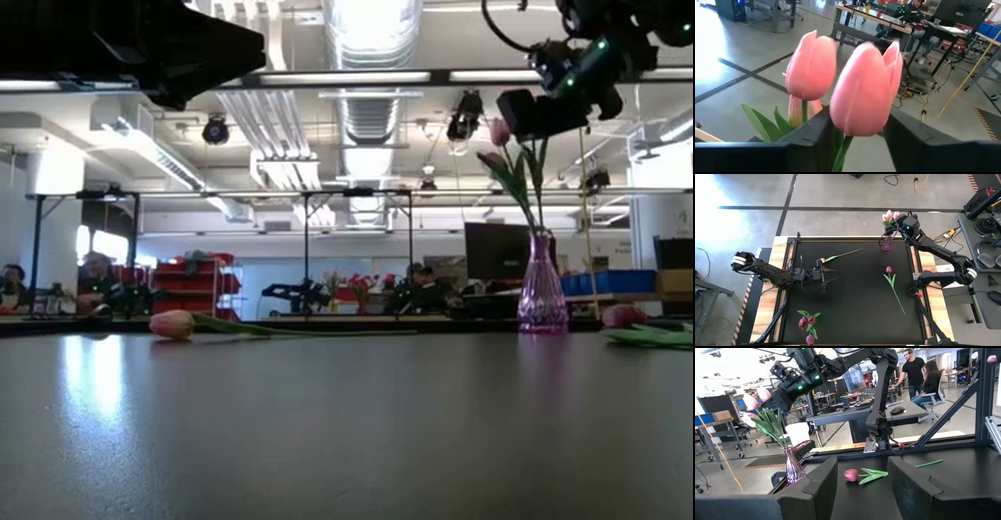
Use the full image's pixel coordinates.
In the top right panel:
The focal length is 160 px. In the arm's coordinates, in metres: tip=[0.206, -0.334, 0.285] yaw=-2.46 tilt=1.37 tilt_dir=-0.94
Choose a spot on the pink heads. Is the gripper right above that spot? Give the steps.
Pink heads: at (862, 90)
Spot straight below the gripper: (862, 110)
Offset right in the picture ≈ -0.012 m
Offset up in the picture ≈ -0.026 m (measured in the arm's xy plane; from this camera angle, the point appears above the landing spot)
Picture right, in the arm's axes = (cos(yaw), sin(yaw)) = (cos(-2.46), sin(-2.46)) = (-0.777, -0.630)
Picture up, in the arm's axes = (-sin(yaw), cos(yaw)) = (0.630, -0.777)
Move = offset right × picture right + offset up × picture up = -0.012 × (-0.777, -0.630) + (-0.026) × (0.630, -0.777) = (-0.007, 0.028) m
Target = tip + move = (0.206, -0.334) + (-0.007, 0.028) = (0.199, -0.306) m
Length of the move = √((-0.007)² + 0.028²) = 0.029 m
Lined up (within 0.02 m)? 0.029 ≥ 0.02, so no
